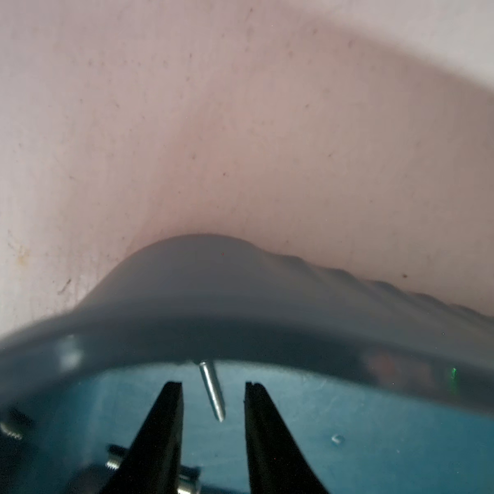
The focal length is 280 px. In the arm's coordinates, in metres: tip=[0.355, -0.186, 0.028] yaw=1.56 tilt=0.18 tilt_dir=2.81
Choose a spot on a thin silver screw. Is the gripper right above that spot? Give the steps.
Thin silver screw: at (212, 392)
Where the gripper would land: (208, 366)
Offset right in the image ≈ 0.001 m
Offset up in the image ≈ -0.012 m
Image right, in the arm's axes = (cos(yaw), sin(yaw)) = (cos(1.56), sin(1.56)) = (0.011, 1.000)
Image up, in the arm's axes = (-sin(yaw), cos(yaw)) = (-1.000, 0.011)
Move = offset right × image right + offset up × image up = 0.001 × (0.011, 1.000) + (-0.012) × (-1.000, 0.011) = (0.012, 0.001) m
New position = tip + move = (0.355, -0.186) + (0.012, 0.001) = (0.367, -0.185) m
Distance to move = √(0.012² + 0.001²) = 0.012 m
Lined up (within 0.02 m)? 0.012 < 0.02, so yes
